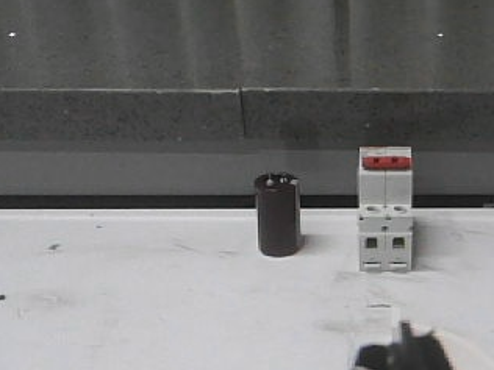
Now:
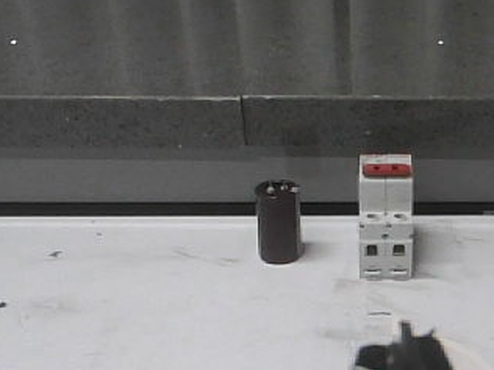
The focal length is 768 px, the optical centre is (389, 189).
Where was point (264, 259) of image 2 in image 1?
[264, 252]
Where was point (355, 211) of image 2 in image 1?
[355, 204]
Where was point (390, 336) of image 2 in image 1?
[389, 333]
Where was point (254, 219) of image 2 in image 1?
[253, 212]
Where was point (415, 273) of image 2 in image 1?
[414, 266]
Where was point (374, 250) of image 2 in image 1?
[374, 243]
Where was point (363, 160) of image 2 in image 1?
[363, 152]
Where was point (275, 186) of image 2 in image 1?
[275, 179]
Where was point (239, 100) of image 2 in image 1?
[239, 93]
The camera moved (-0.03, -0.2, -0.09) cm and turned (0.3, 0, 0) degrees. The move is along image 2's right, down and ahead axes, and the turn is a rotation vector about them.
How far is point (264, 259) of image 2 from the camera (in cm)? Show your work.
Same point in image 1: (264, 252)
Lens distortion: small
Corrected for the turn = (264, 252) rotated by (-0.3, 0, 0) degrees = (264, 256)
Disparity in y = 256 - 259 = -3 px, too small to triangulate
Estimated depth ≈ 52.9 cm
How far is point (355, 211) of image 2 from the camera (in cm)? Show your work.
Same point in image 1: (355, 204)
Lens distortion: small
Corrected for the turn = (355, 204) rotated by (-0.3, 0, 0) degrees = (355, 208)
Disparity in y = 208 - 211 = -3 px, too small to triangulate
Estimated depth ≈ 61.0 cm
